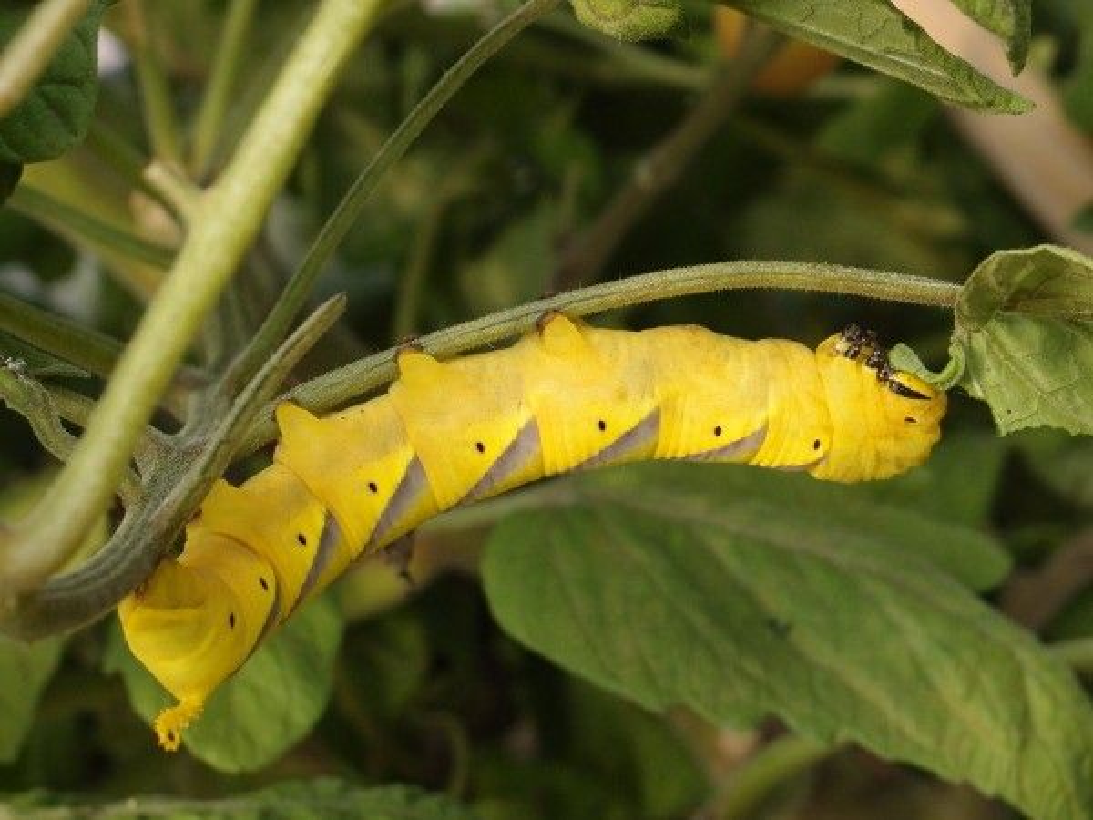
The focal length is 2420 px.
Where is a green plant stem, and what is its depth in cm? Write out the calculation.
Position in the image: (614, 299)
Endpoints: (265, 414), (959, 288)
Apparent span = √((959 - 265)² + (414 - 288)²) = 705 px
True span ≈ 8.5 cm
Distance from the camera = focal length · true span / apparent span = 2420 · 8.5 / 705 = 29.2 cm
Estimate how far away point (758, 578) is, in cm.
40.2
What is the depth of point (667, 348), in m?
0.334
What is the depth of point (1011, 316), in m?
0.301
